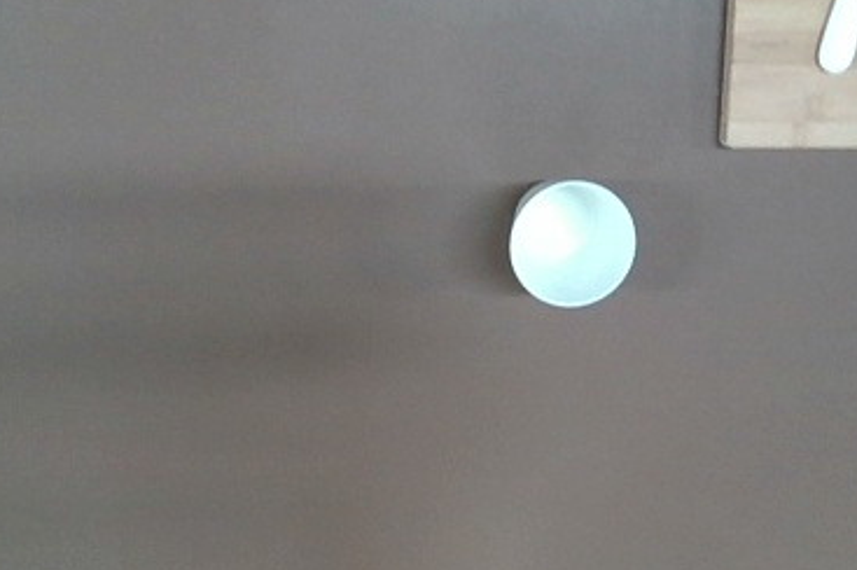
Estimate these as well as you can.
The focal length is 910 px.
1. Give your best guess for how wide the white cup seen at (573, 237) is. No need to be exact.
Maybe 8 centimetres.
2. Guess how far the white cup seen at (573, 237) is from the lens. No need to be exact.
Looks like 58 centimetres.
